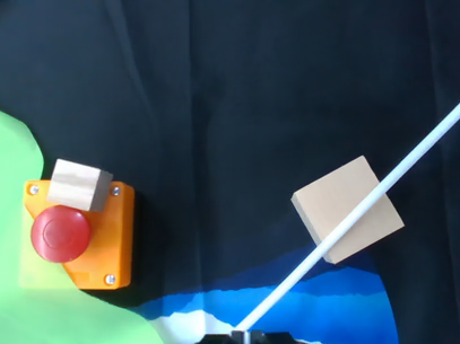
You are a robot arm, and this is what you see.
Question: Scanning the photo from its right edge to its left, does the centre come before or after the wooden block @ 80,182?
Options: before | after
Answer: before

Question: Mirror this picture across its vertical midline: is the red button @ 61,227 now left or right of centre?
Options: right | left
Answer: right

